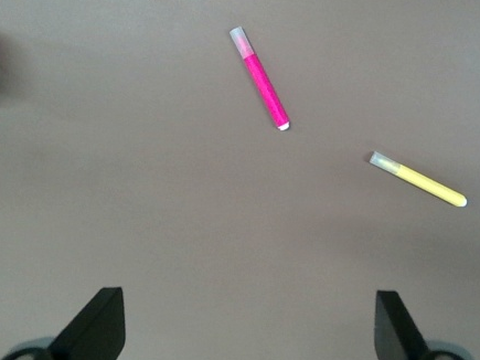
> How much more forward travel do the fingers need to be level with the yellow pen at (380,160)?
About 0.365 m.
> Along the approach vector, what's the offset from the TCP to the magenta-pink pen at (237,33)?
About 0.360 m.
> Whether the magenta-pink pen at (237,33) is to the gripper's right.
No.
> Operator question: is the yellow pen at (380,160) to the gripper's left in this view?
No.
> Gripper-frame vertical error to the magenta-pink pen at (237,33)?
0.151 m up.
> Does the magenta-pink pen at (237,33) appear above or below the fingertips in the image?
Above.
